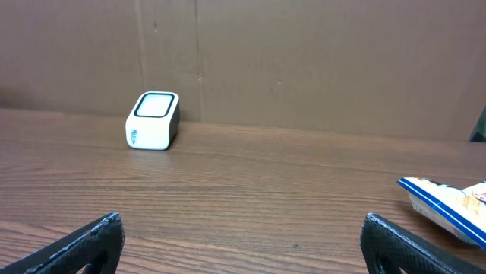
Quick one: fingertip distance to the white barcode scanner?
446 millimeters
